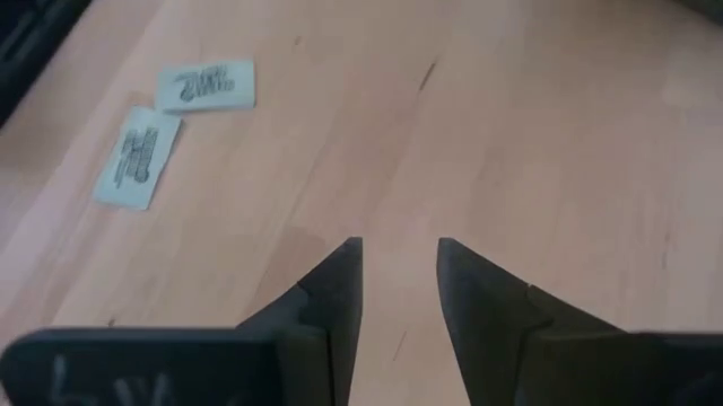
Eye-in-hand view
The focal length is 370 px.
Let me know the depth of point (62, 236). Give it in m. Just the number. 0.207
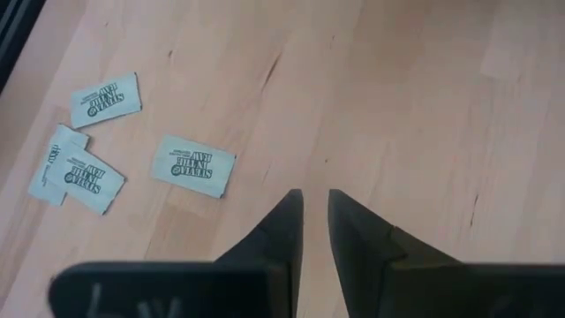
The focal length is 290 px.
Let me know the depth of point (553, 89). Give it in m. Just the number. 0.198
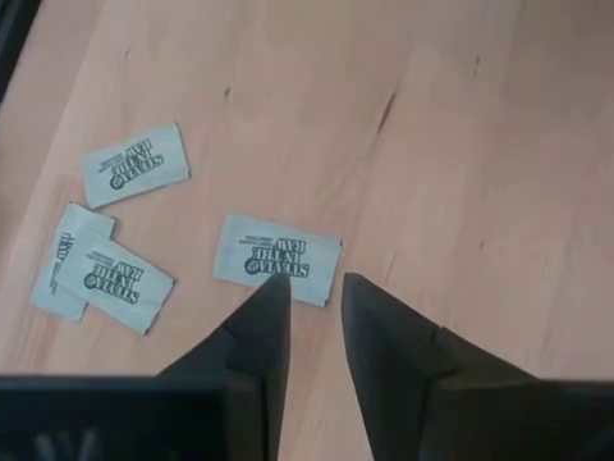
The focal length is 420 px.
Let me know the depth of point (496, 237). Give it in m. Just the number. 0.209
